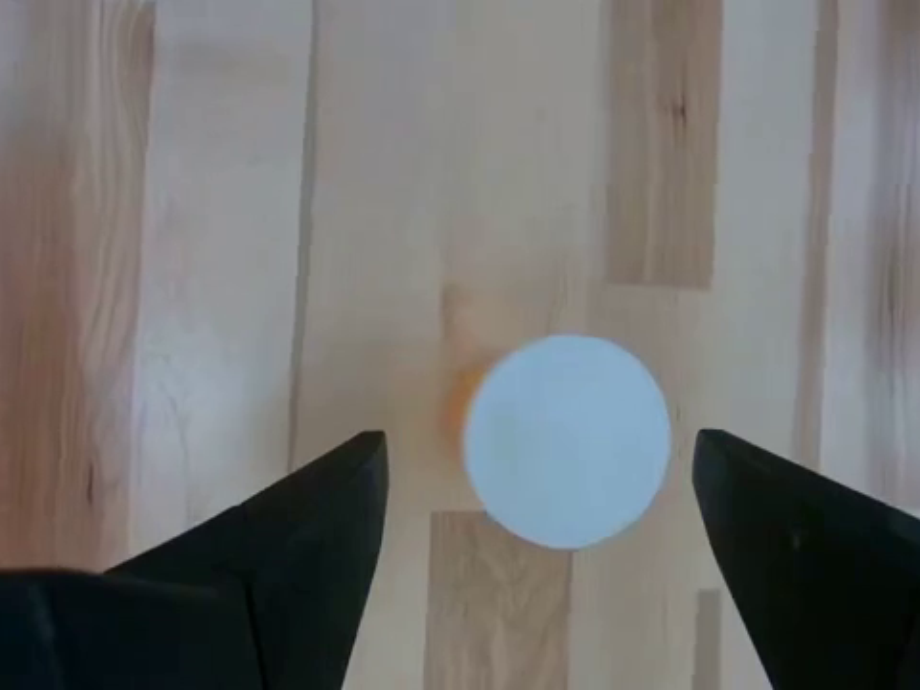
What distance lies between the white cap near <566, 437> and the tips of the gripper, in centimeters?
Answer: About 2.1 centimeters from the white cap near <566, 437>.
